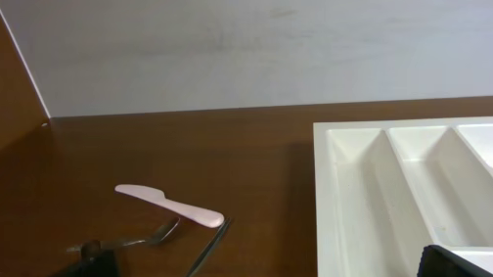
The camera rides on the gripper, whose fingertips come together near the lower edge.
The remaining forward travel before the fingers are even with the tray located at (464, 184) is 23 centimetres.
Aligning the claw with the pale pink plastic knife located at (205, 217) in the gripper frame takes 7 centimetres left and 15 centimetres down.
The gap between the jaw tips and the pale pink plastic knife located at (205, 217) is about 28 centimetres.
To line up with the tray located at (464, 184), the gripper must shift right.
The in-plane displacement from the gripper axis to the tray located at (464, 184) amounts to 21 centimetres right and 11 centimetres down.
